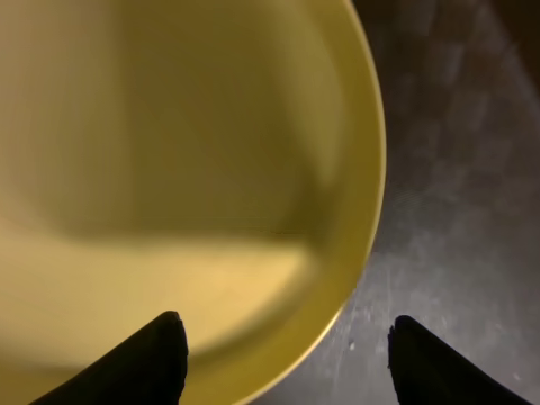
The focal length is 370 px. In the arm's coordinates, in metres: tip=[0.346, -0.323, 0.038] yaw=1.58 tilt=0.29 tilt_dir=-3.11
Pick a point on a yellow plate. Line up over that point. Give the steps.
Yellow plate: at (266, 57)
Spot straight below the gripper: (285, 281)
Error right in the image ≈ -0.006 m
Error up in the image ≈ 0.076 m
Image right, in the arm's axes = (cos(yaw), sin(yaw)) = (cos(1.58), sin(1.58)) = (-0.009, 1.000)
Image up, in the arm's axes = (-sin(yaw), cos(yaw)) = (-1.000, -0.009)
Move = error right × image right + error up × image up = -0.006 × (-0.009, 1.000) + 0.076 × (-1.000, -0.009) = (-0.076, -0.007) m
New position = tip + move = (0.346, -0.323) + (-0.076, -0.007) = (0.270, -0.330) m
Length of the move = √((-0.076)² + (-0.007)²) = 0.076 m
Lined up to begin with (within 0.02 m)? 0.076 ≥ 0.02, so no
